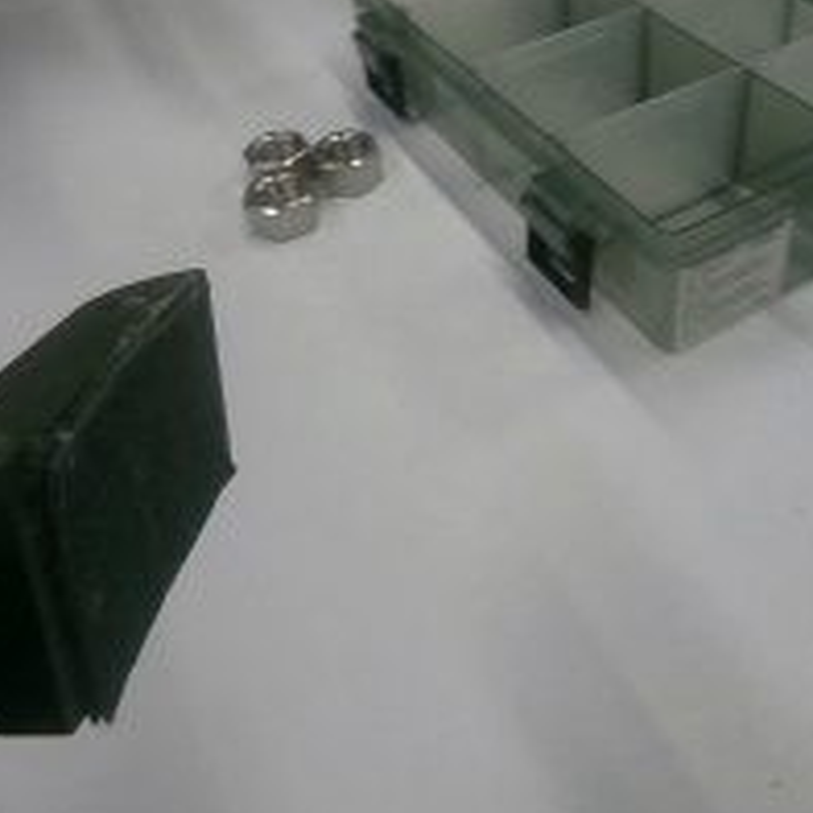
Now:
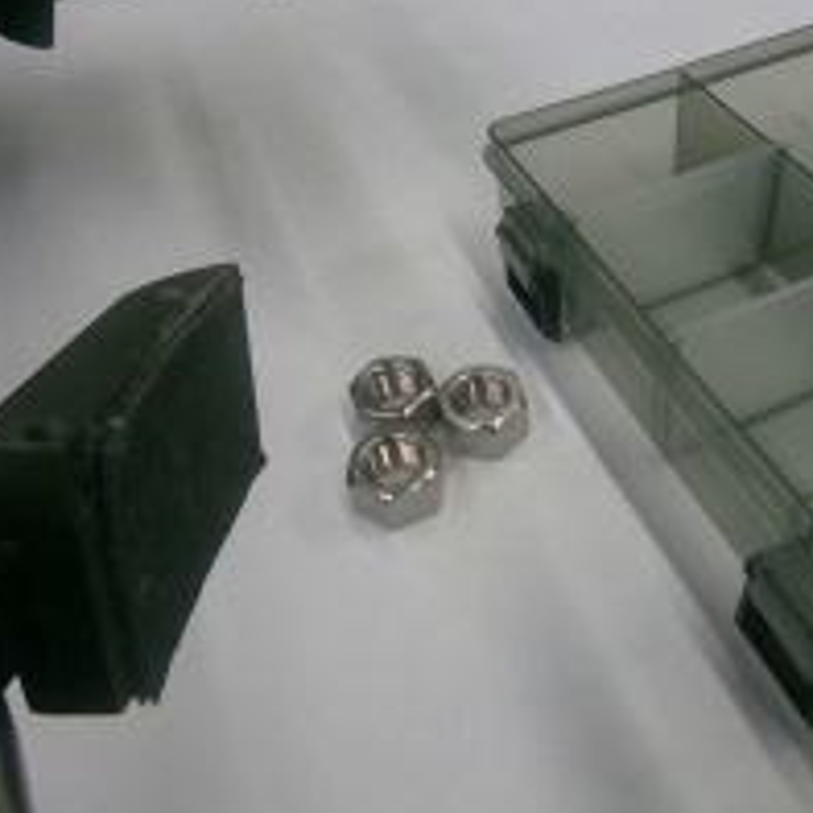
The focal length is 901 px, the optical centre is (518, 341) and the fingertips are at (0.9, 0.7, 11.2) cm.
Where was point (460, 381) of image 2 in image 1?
[329, 140]
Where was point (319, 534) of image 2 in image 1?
[226, 250]
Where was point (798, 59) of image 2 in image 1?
out of view
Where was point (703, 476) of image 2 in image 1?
[511, 185]
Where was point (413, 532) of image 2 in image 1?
[296, 243]
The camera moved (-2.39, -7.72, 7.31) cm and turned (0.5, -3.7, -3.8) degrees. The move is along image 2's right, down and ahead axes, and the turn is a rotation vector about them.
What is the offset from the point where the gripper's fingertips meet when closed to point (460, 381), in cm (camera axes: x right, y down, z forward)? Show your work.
Same point in image 1: (329, 140)
Lens distortion: small
Without the rotation = (329, 140) rotated by (-0.5, 3.7, 3.8) degrees = (403, 140)
Parallax in y = 140 − 381 = -241 px
Pixels from centre = 140 − 341 = -201 px
Depth = (focal length × move down − pixels from centre × move ahead) ÷ parallax = (901 × (-7.72) − (-201) × 7.31) ÷ (-241) = (-6955.72 − (-1469.31)) ÷ (-241) = -5486.41 ÷ (-241) = 22.8 cm
Right of the camera = (x − centre x) × depth ÷ focal length = (460 − 518) × 22.8 ÷ 901 = -1.5 cm
Down from the camera = (y − centre y) × depth ÷ focal length = (381 − 341) × 22.8 ÷ 901 = 1.0 cm
Offset = (right, down, depth) − fingertips = (-1.5, 1.0, 22.8) − (0.9, 0.7, 11.2) = (-2.4, 0.3, 11.6) cm
Between the fingers? no
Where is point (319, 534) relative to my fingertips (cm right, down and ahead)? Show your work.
Same point in image 1: (226, 250)
Lens distortion: small
Without the rotation = (226, 250) rotated by (-0.5, 3.7, 3.8) degrees = (295, 243)
Parallax in y = 243 − 534 = -291 px
Pixels from centre = 243 − 341 = -98 px
Depth = (focal length × move down − pixels from centre × move ahead) ÷ parallax = (901 × (-7.72) − (-98) × 7.31) ÷ (-291) = (-6955.72 − (-716.38)) ÷ (-291) = -6239.34 ÷ (-291) = 21.4 cm
Right of the camera = (x − centre x) × depth ÷ focal length = (319 − 518) × 21.4 ÷ 901 = -4.7 cm
Down from the camera = (y − centre y) × depth ÷ focal length = (534 − 341) × 21.4 ÷ 901 = 4.6 cm
Offset = (right, down, depth) − fingertips = (-4.7, 4.6, 21.4) − (0.9, 0.7, 11.2) = (-5.6, 3.9, 10.2) cm
Between the fingers? no
